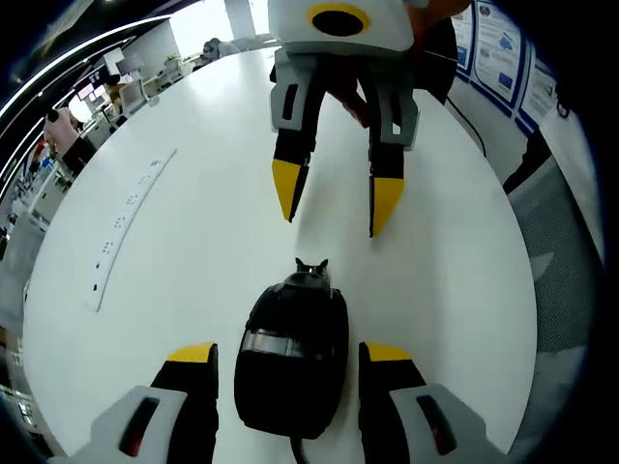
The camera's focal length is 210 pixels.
the spot at pixel <236, 249> depth from viewpoint - 187 millimetres
camera-to-spot at pixel <165, 143> distance - 322 millimetres
the spot at pixel <239, 134> camera range - 288 millimetres
measured depth of the black tape measure near <291, 363> - 68 millimetres
the spot at pixel <350, 237> z-depth - 183 millimetres
dist the spot at pixel <236, 163> to the black tape measure near <291, 363> - 249 millimetres
the spot at pixel <236, 163> distance to camera - 249 millimetres
